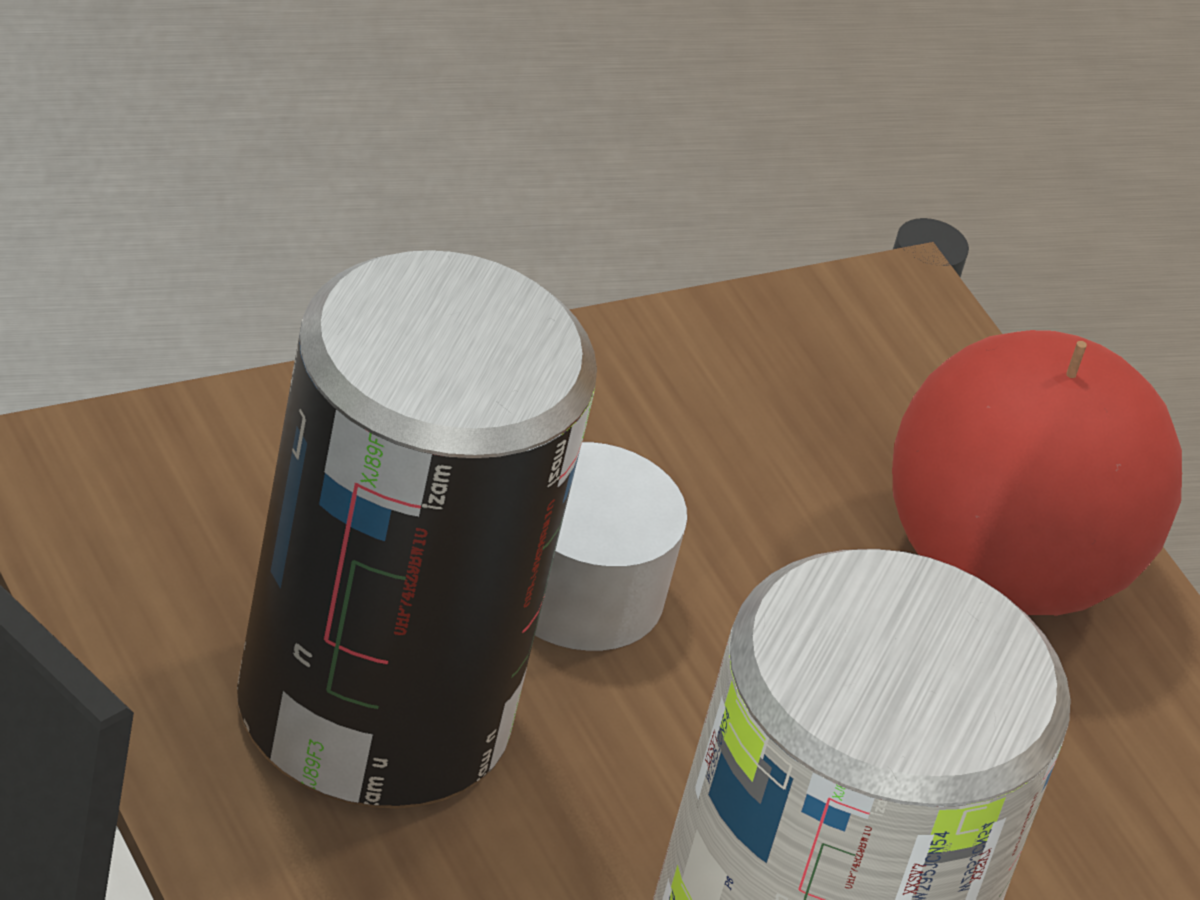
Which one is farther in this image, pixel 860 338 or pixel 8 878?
pixel 860 338

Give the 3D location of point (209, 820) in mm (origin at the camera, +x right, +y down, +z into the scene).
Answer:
(-90, 85, 947)

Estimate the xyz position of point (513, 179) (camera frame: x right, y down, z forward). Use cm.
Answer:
(-5.8, -18.3, 277.6)

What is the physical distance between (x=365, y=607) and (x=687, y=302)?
0.229 m

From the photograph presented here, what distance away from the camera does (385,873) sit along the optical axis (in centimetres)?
94.5

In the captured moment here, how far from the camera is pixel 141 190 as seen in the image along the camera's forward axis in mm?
2698

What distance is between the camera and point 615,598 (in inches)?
39.30

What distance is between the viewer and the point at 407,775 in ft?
3.109

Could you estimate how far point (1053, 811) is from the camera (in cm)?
99.9

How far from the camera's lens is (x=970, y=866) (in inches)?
34.07

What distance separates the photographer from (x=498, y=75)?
2.857 meters

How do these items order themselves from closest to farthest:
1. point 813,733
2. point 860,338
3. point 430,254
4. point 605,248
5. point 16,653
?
point 16,653, point 813,733, point 430,254, point 860,338, point 605,248

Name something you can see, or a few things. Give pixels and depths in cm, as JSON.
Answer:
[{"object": "cap", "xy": [612, 551], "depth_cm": 99.4}]

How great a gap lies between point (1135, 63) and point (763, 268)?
16.16 inches

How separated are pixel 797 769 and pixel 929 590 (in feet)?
0.195

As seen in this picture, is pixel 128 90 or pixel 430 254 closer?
pixel 430 254

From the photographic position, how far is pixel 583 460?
101.6 centimetres

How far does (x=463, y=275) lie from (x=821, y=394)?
203mm
